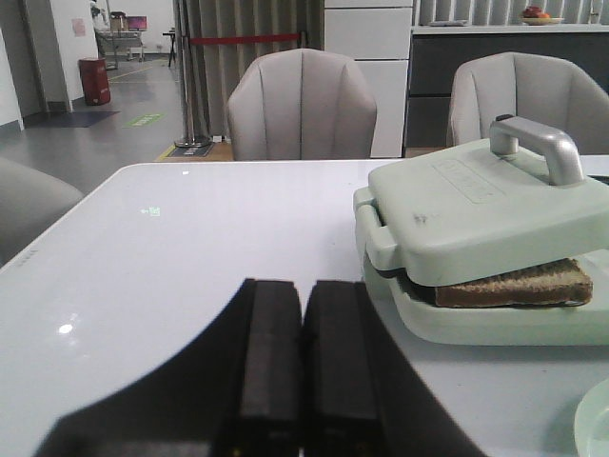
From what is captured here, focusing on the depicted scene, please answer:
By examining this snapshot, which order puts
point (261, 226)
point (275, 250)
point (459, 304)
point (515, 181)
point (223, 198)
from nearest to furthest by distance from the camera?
point (459, 304) < point (515, 181) < point (275, 250) < point (261, 226) < point (223, 198)

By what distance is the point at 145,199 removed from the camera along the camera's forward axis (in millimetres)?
747

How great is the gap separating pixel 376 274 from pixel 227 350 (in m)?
0.358

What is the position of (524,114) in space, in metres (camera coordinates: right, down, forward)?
(0.639, -0.269, 1.369)

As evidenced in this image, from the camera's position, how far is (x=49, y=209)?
2.389 feet

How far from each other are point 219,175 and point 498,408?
0.633 meters

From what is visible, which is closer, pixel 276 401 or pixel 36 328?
pixel 276 401

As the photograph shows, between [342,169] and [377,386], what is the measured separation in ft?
2.646

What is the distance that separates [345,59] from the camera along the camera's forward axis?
1582mm

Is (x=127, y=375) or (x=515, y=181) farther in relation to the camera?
(x=515, y=181)

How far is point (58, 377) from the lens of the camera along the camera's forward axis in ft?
1.220

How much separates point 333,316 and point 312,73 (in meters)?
1.577

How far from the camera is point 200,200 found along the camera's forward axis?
2.424ft

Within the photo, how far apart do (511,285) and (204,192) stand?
540mm

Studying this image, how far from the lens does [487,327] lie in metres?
0.352

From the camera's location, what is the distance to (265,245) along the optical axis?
586 mm

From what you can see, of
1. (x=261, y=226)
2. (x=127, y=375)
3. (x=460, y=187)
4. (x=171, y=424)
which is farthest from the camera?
(x=261, y=226)

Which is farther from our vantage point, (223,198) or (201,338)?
(223,198)

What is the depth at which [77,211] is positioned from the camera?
0.699 meters

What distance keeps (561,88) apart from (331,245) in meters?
1.094

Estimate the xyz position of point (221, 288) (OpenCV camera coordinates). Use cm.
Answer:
(-8.9, 8.6, 49.2)

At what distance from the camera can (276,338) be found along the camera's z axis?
0.090 meters

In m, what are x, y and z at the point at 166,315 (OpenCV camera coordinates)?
(-0.133, 0.104, 0.449)
